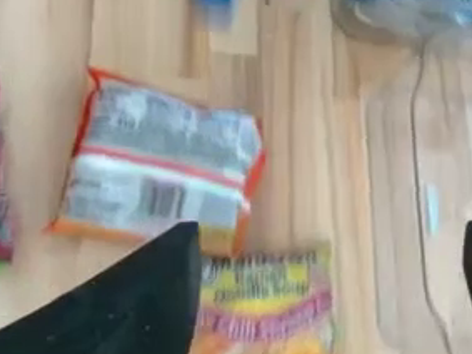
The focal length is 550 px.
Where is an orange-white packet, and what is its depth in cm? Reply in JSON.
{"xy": [167, 161], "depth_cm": 37.7}
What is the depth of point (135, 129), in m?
0.380
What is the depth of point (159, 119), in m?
0.386
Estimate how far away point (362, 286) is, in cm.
45.4
